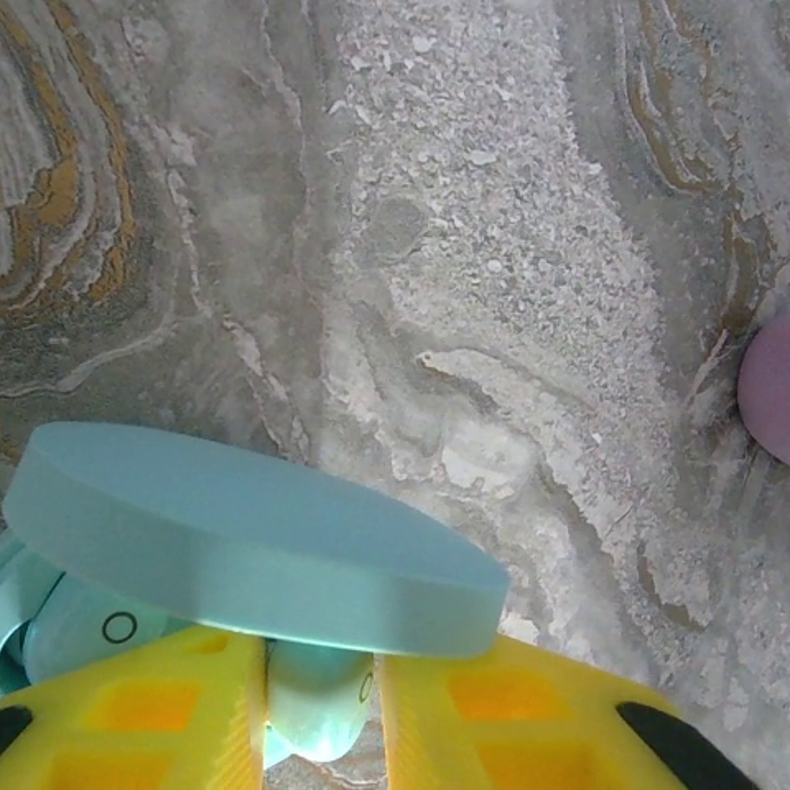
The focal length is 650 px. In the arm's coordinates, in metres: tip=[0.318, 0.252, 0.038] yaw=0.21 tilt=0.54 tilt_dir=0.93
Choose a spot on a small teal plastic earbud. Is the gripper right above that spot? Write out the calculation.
Small teal plastic earbud: pixel (321, 687)
Going straight down, the gripper lands at: (325, 639)
Offset right in the image ≈ -0.007 m
Offset up in the image ≈ 0.000 m
Image right, in the arm's axes = (cos(yaw), sin(yaw)) = (cos(0.21), sin(0.21)) = (0.978, 0.208)
Image up, in the arm's axes = (-sin(yaw), cos(yaw)) = (-0.208, 0.978)
Move = offset right · image right + offset up · image up = -0.007 · (0.978, 0.208) + 0.000 · (-0.208, 0.978) = (-0.007, -0.001) m
Goal = tip + move = (0.318, 0.252) + (-0.007, -0.001) = (0.311, 0.251) m
Distance to move = √((-0.007)² + (-0.001)²) = 0.007 m
Lined up (within 0.02 m)? 0.007 < 0.02, so yes
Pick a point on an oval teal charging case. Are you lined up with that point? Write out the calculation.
Oval teal charging case: pixel (145, 534)
Going straight down, the gripper lands at: (325, 639)
Offset right in the image ≈ -0.028 m
Offset up in the image ≈ 0.025 m
Image right, in the arm's axes = (cos(yaw), sin(yaw)) = (cos(0.21), sin(0.21)) = (0.978, 0.208)
Image up, in the arm's axes = (-sin(yaw), cos(yaw)) = (-0.208, 0.978)
Move = offset right · image right + offset up · image up = -0.028 · (0.978, 0.208) + 0.025 · (-0.208, 0.978) = (-0.033, 0.019) m
Goal = tip + move = (0.318, 0.252) + (-0.033, 0.019) = (0.285, 0.271) m
Distance to move = √((-0.033)² + 0.019²) = 0.038 m
Lined up (within 0.02 m)? 0.038 ≥ 0.02, so no
